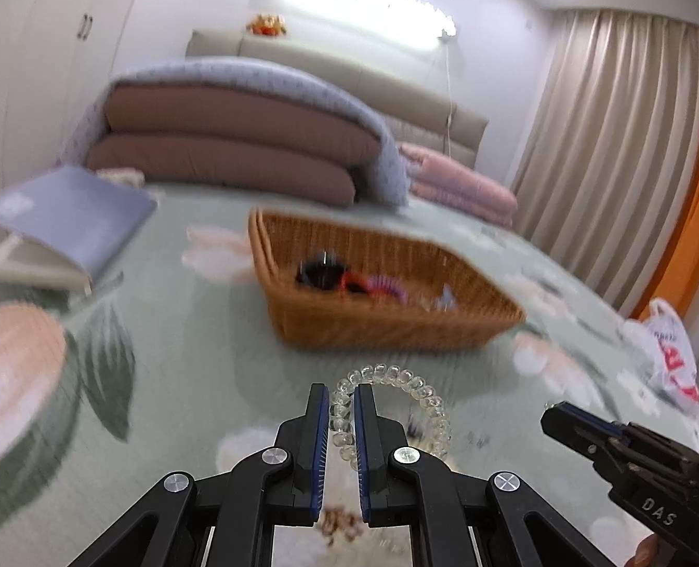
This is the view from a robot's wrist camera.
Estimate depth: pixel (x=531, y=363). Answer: It's roughly 0.360 m from the lens.
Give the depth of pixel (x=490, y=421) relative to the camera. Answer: It's roughly 0.244 m from the lens.
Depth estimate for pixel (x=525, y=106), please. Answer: 1.986 m.
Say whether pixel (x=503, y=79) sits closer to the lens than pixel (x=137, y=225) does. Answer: No
